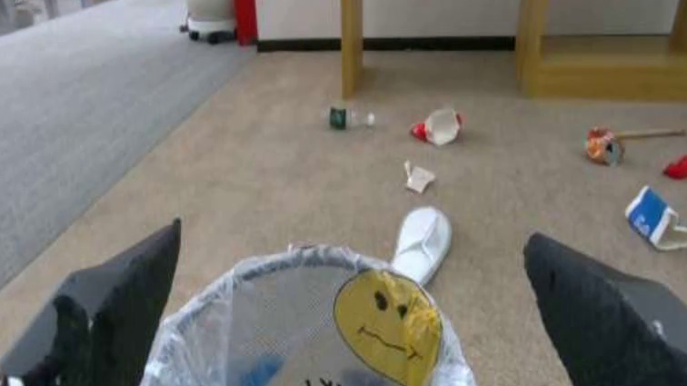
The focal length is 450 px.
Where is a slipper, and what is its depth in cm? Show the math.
Location: (424, 234)
Edges: (399, 230), (444, 256)
Size in pixels = sqrt((444 - 399)**2 + (256 - 230)**2) = 52 px
True size ~ 10.5 cm
Distance = focal length * true size / size in pixels = 450 * 10.5 / 52 = 90.9 cm
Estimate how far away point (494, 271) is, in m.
0.854
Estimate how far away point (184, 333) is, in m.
0.377
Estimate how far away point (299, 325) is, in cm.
45.7
